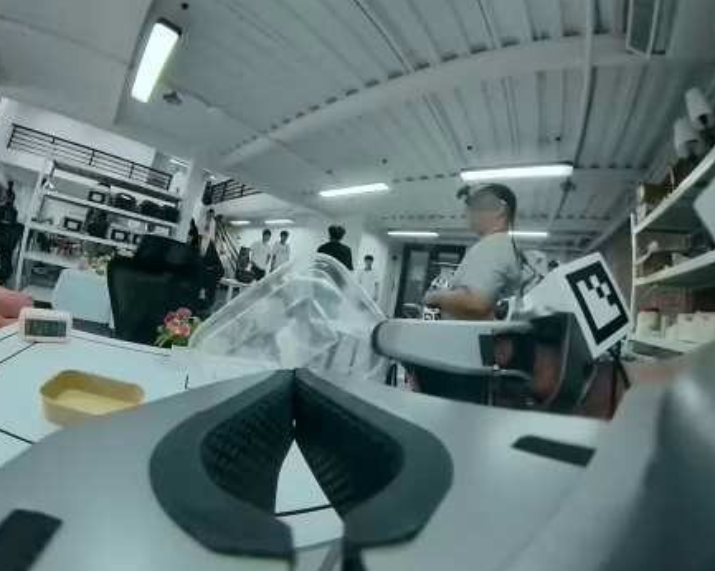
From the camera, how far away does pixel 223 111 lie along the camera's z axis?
222.4 cm

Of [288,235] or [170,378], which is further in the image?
[288,235]

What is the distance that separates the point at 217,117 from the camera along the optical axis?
93.59 inches

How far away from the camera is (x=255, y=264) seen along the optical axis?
4247 mm

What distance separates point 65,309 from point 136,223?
1635 millimetres

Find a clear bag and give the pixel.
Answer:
(299, 309)

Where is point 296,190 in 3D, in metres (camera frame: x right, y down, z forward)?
(-1.094, -1.776, 4.315)

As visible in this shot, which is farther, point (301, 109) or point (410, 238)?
point (410, 238)

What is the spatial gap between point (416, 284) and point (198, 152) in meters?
4.58

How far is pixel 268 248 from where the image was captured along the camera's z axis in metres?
4.32

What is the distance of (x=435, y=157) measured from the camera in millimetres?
3139

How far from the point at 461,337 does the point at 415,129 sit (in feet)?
10.10

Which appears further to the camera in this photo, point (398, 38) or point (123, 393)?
point (398, 38)

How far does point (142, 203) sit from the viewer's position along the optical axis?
235.9 centimetres

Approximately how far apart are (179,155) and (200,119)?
2.932 feet

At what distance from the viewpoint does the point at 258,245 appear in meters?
4.29

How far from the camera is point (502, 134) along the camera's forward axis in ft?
7.92

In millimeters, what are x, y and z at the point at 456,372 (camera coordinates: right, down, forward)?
(66, 57, 164)
